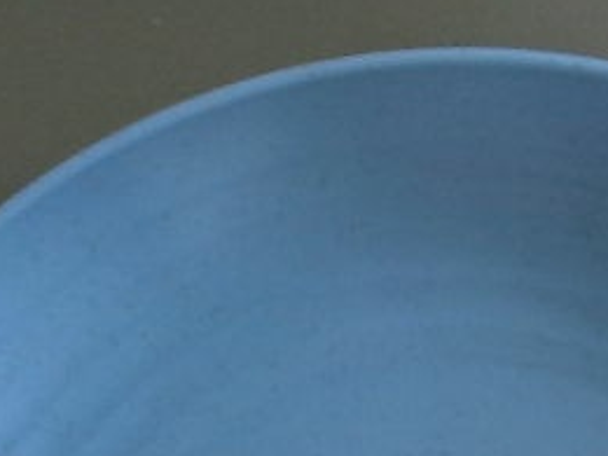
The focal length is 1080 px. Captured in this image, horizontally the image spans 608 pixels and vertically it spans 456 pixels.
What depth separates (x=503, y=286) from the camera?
0.602 feet

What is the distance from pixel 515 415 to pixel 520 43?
0.228ft

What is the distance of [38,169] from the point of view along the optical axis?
0.212 metres

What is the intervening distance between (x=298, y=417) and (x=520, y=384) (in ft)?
0.127

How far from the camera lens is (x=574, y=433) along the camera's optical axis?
0.586 ft

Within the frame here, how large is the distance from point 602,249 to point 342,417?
5.3 cm

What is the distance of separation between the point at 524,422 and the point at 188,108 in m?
0.076

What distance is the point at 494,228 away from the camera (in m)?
0.180

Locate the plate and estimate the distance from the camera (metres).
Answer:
[314, 408], 0.186 metres

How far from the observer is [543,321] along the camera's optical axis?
18.3 cm

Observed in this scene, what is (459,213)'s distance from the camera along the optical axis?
0.591 ft

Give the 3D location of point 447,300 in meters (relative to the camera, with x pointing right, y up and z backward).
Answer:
(0.025, -0.013, -0.185)

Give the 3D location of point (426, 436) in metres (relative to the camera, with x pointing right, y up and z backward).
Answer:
(0.021, -0.036, -0.182)

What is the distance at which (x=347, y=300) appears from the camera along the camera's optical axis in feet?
0.612

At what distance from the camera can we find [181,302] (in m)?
0.183

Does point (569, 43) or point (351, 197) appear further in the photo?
point (569, 43)

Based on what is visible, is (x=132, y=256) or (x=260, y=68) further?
(x=260, y=68)
